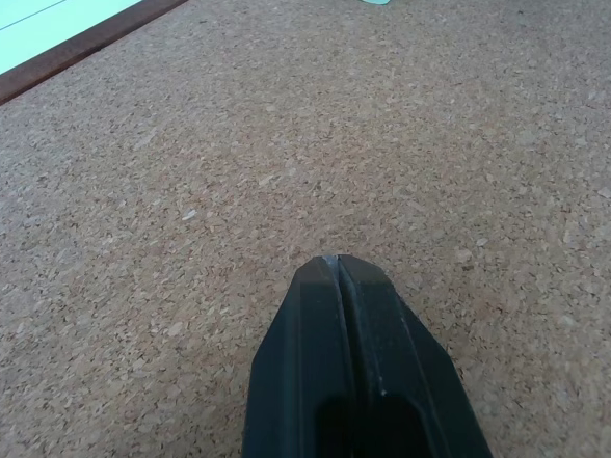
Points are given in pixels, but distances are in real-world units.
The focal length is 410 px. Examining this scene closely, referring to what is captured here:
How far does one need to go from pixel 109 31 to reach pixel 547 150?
0.631 ft

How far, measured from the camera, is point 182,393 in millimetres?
93

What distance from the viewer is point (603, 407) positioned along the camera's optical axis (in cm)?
8.6

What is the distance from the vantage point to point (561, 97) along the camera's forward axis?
14.5 cm

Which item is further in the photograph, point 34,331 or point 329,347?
point 34,331

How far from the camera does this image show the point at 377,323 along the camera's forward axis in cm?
7.1

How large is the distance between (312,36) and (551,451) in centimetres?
16.7

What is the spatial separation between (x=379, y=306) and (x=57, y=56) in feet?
0.617

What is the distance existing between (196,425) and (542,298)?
0.087 metres

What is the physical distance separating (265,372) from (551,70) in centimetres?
15.5

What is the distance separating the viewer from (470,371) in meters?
0.092

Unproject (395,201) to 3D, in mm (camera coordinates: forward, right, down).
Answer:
(122, 26, -8)

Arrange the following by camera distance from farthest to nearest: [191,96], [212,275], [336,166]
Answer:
[191,96] → [336,166] → [212,275]

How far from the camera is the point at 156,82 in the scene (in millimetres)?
166

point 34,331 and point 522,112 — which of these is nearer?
point 34,331

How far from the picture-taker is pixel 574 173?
12.4 cm

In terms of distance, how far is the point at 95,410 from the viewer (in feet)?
0.301

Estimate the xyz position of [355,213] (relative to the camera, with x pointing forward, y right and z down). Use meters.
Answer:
(0.120, 0.015, -0.004)

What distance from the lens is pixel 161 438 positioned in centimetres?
8.8

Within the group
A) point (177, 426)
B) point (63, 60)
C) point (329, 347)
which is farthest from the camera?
point (63, 60)

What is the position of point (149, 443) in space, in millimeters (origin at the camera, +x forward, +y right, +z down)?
(87, -33, 46)

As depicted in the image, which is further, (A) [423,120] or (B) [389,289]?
(A) [423,120]

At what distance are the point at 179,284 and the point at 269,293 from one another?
25mm
